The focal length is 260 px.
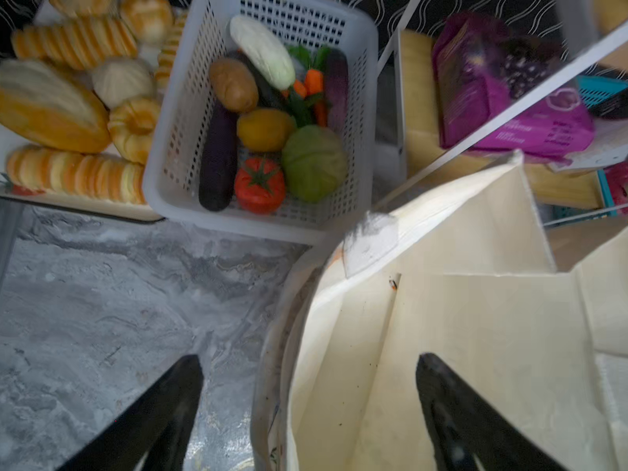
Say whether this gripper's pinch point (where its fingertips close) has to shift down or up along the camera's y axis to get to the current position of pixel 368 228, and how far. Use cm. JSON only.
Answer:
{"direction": "up", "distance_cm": 5.0}

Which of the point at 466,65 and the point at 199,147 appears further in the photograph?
the point at 199,147

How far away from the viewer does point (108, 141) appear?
1.169 feet

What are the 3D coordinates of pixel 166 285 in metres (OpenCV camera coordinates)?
(-0.203, 0.063, 0.361)

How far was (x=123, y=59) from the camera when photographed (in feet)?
1.174

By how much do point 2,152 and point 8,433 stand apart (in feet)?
1.019

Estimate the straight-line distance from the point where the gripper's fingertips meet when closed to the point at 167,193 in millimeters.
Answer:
280

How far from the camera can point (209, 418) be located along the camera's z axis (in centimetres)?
34.7

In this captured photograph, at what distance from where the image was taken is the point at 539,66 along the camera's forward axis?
0.270 m

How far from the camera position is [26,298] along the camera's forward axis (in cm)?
32.2

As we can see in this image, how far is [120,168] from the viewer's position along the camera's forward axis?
1.124 ft

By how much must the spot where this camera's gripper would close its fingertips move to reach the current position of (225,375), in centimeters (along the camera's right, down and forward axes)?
(-11.7, 12.8, 26.3)

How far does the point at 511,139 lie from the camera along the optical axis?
25.9 centimetres

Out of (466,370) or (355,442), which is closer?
(466,370)

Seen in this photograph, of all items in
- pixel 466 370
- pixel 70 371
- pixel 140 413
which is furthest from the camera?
pixel 70 371

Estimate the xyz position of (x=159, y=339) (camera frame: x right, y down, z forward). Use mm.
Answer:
(-202, 126, 349)

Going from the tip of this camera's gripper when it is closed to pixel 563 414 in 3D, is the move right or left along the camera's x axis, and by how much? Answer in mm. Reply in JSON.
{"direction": "right", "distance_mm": 175}

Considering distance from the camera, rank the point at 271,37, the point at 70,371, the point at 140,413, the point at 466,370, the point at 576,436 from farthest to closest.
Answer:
1. the point at 271,37
2. the point at 70,371
3. the point at 466,370
4. the point at 576,436
5. the point at 140,413

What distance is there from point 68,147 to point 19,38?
0.154m

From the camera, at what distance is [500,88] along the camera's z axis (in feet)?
0.841

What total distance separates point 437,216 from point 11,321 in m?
0.476

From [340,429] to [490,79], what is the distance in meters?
0.439

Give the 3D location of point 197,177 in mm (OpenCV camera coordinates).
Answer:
(-168, -79, 373)

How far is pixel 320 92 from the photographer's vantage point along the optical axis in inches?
16.29

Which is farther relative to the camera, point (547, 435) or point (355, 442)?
point (355, 442)

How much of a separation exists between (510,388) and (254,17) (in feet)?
1.770

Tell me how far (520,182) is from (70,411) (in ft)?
1.609
